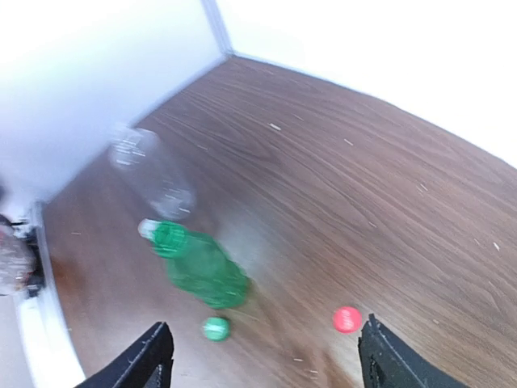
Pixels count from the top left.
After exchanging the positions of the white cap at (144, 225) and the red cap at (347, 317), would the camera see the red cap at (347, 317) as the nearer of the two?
no
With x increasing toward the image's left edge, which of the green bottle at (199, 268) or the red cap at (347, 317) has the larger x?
the green bottle
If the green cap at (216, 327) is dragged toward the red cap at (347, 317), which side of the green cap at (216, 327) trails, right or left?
left
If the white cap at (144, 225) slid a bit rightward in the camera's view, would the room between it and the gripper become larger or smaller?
smaller
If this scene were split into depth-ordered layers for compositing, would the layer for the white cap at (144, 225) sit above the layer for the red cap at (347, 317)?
no
